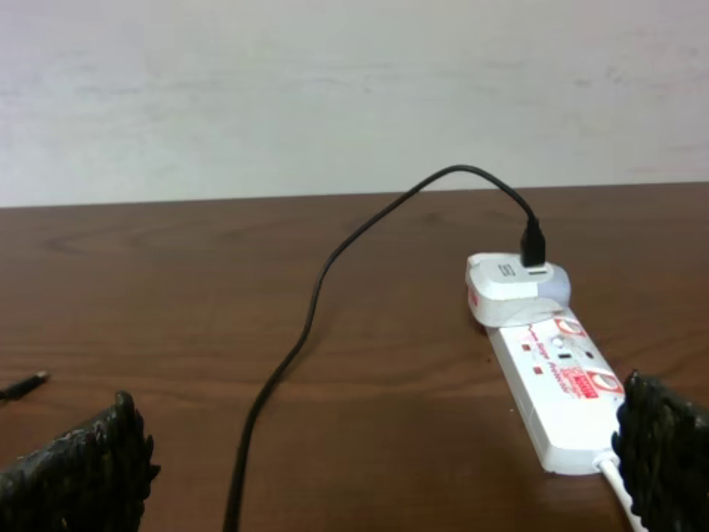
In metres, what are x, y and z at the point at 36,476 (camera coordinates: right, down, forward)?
(-0.046, 0.030, 0.070)

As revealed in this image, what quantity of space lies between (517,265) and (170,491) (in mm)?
266

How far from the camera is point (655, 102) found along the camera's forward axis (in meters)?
0.565

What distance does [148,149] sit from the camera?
58.9cm

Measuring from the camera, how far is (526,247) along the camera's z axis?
1.116ft

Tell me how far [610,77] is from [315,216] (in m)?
0.385

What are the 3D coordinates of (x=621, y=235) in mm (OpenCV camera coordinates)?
(285, -32, 500)

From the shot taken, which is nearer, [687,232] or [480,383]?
[480,383]

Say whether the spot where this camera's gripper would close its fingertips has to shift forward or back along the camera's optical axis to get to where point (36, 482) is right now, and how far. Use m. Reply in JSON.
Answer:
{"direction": "back", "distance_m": 0.025}

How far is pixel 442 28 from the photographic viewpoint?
1.720 feet

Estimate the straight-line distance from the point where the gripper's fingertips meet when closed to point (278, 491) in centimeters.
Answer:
20.0

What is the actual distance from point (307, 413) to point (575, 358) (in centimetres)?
17.9

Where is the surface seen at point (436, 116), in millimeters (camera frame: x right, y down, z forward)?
(99, -180, 572)

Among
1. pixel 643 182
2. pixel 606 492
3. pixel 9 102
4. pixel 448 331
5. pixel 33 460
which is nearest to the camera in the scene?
pixel 33 460

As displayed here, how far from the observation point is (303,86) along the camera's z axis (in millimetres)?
554

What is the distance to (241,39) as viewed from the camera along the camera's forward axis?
0.529m

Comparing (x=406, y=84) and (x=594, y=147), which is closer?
(x=406, y=84)

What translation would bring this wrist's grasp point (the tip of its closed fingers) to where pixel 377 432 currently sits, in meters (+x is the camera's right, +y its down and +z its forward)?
(0.012, 0.069, 0.203)

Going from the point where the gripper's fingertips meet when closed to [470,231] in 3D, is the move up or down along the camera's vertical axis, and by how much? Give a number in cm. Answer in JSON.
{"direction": "up", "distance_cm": 7.2}

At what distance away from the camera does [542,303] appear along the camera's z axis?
0.334m

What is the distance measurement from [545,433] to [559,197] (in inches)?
15.70

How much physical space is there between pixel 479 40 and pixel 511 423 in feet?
1.390

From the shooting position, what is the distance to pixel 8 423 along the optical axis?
1.046ft

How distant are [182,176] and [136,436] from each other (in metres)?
0.563

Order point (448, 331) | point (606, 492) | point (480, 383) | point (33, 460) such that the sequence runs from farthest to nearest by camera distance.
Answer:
point (448, 331) > point (480, 383) > point (606, 492) > point (33, 460)

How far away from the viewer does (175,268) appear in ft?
1.579

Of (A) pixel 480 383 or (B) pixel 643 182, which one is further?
(B) pixel 643 182
